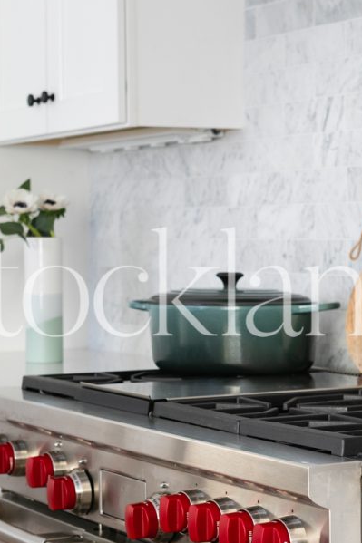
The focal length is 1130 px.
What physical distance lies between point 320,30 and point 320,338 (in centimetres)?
70

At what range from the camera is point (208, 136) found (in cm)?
290

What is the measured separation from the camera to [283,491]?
1477mm

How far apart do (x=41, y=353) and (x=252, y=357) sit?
94 centimetres

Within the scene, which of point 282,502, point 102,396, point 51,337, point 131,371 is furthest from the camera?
point 51,337

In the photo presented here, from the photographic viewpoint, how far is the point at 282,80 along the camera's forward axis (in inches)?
106

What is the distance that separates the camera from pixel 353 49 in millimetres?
2461

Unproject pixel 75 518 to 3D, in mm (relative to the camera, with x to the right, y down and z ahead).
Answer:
(-190, 447, 2031)

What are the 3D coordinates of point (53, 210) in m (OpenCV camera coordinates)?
(-0.36, -0.17, 3.14)

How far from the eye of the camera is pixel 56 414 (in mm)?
2015

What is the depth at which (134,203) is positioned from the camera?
10.9ft

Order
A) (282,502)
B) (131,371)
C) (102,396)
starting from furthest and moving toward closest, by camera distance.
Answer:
(131,371)
(102,396)
(282,502)

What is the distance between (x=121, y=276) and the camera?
3.38 metres

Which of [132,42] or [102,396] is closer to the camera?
[102,396]

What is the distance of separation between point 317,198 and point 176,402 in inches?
34.1

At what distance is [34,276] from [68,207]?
18.6 inches

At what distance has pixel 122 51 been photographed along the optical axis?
2693 mm

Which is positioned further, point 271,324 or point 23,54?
point 23,54

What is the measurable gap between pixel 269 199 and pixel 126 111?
407 millimetres

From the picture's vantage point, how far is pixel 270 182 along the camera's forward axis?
2.74 meters

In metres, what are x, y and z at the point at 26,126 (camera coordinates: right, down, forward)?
(-0.43, -0.40, 3.13)

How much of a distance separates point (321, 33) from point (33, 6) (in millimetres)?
902

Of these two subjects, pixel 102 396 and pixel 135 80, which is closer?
pixel 102 396
